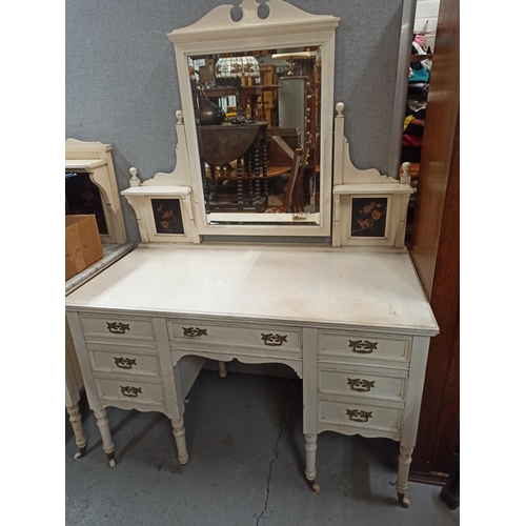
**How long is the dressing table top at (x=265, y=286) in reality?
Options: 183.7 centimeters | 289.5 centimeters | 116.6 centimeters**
116.6 centimeters

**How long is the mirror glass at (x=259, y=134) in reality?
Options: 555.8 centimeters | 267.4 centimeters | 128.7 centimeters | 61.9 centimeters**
61.9 centimeters

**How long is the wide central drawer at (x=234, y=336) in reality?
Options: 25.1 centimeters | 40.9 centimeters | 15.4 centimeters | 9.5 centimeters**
40.9 centimeters

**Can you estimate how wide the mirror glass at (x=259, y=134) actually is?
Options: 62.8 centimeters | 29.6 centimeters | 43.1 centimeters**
43.1 centimeters

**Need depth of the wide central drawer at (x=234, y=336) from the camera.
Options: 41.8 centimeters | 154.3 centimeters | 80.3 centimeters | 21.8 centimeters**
154.3 centimeters

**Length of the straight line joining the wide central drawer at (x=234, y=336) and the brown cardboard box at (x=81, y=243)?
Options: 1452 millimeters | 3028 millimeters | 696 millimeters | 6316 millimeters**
696 millimeters

